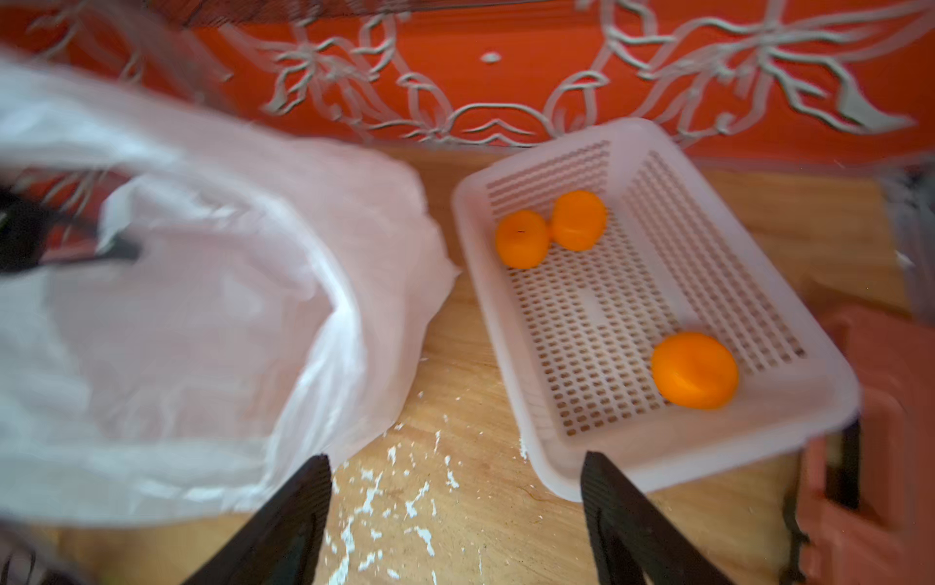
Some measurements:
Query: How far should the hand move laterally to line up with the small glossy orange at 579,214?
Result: 0.152m right
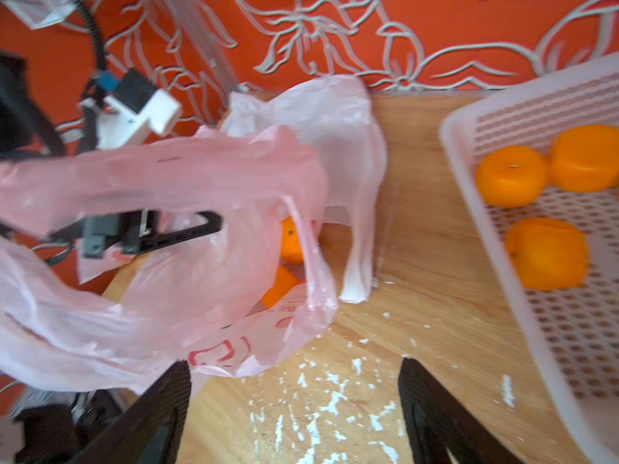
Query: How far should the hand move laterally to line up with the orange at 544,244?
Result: 0.264m right
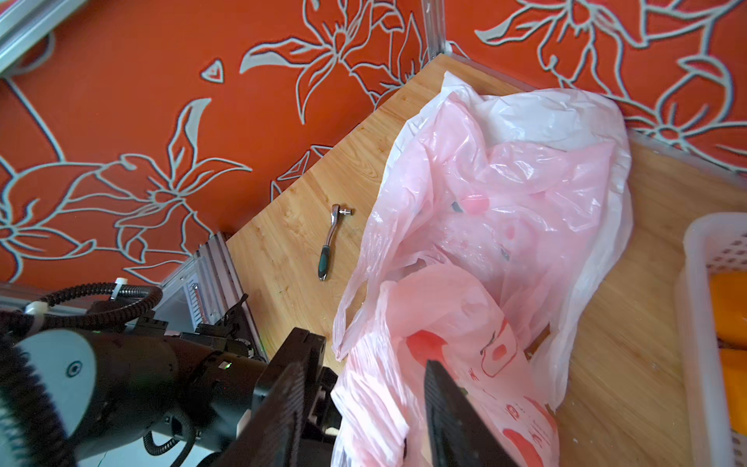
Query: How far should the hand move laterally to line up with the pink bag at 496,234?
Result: 0.208m right
